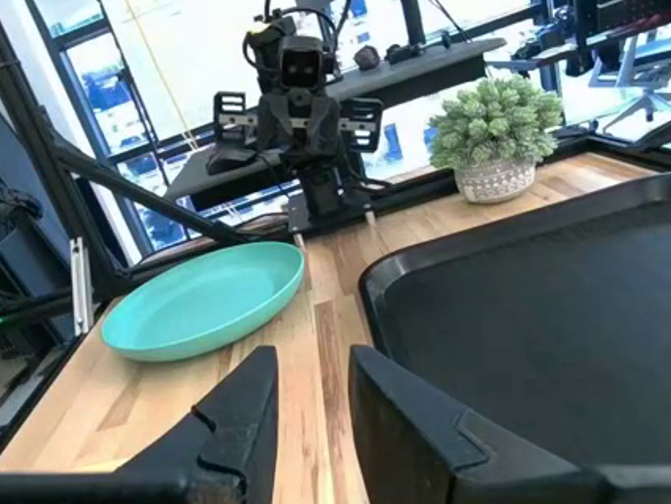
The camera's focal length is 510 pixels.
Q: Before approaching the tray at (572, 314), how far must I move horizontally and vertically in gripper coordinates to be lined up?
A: The alignment correction needed for the tray at (572, 314) in the tool frame is 22.3 cm to the right and 10.8 cm down.
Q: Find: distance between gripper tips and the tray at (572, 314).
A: The gap between the jaw tips and the tray at (572, 314) is about 36.1 cm.
